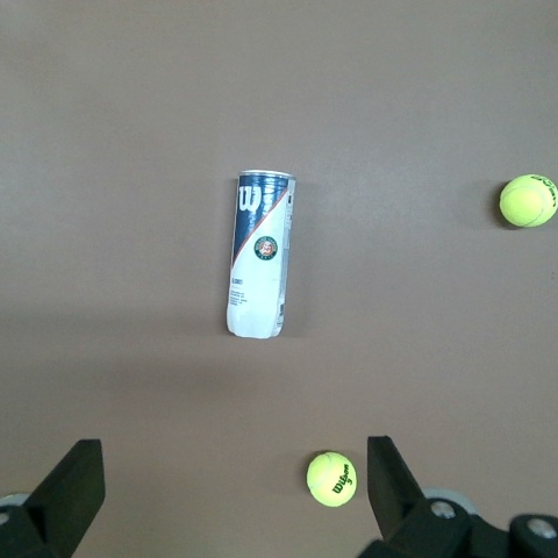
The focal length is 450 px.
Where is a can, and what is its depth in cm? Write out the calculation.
Pixel: (256, 305)
Opposite edges: (253, 337), (267, 171)
Apparent size = √((267 - 253)² + (337 - 171)²) = 167 px
Actual size ≈ 20.9 cm
Depth = focal length · actual size / apparent size = 450 · 20.9 / 167 = 56.3 cm
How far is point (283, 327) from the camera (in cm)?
63.7
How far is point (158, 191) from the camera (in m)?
0.627
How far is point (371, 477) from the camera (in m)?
0.149
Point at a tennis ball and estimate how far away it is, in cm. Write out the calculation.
Pixel: (530, 198)
Opposite edges: (530, 174), (530, 226)
Apparent size = 226 - 174 = 52 px
Actual size ≈ 6.4 cm
Depth = focal length · actual size / apparent size = 450 · 6.4 / 52 = 55.4 cm
